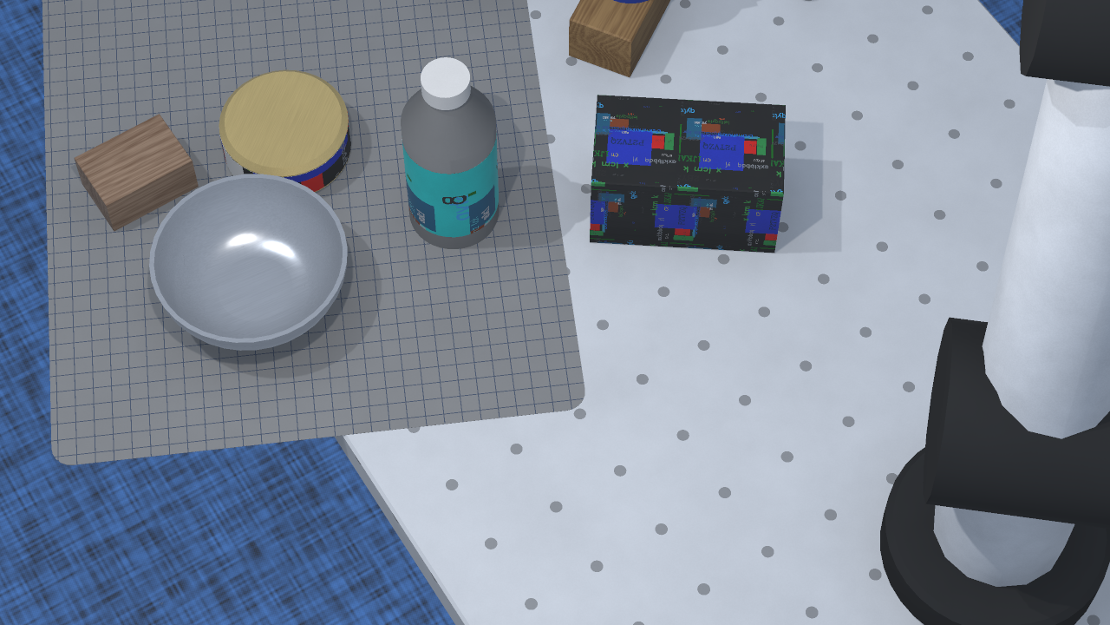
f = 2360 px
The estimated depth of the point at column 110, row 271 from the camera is 5.0 ft.
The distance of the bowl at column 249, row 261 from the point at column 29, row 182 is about 3.5 ft.
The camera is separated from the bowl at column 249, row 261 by 5.0 ft.
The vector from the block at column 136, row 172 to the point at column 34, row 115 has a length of 3.6 ft.
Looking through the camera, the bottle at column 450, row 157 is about 4.8 ft away.
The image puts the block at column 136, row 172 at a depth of 5.0 ft.
